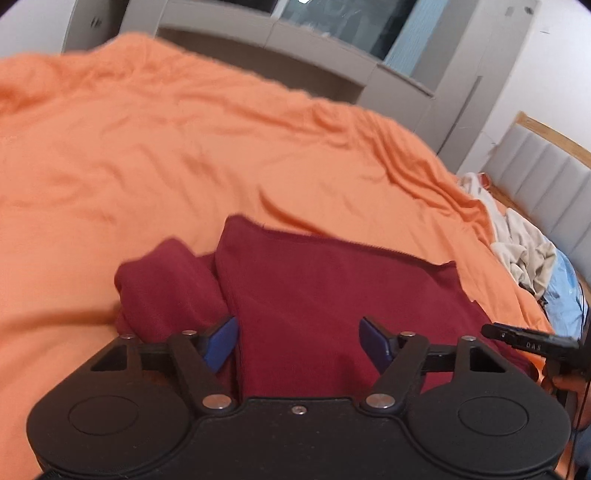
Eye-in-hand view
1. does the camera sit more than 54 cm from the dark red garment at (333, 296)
nope
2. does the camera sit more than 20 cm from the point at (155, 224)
yep
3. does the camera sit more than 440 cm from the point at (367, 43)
nope
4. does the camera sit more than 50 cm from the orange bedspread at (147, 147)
nope
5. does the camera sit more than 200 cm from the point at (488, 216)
nope
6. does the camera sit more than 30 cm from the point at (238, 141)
yep
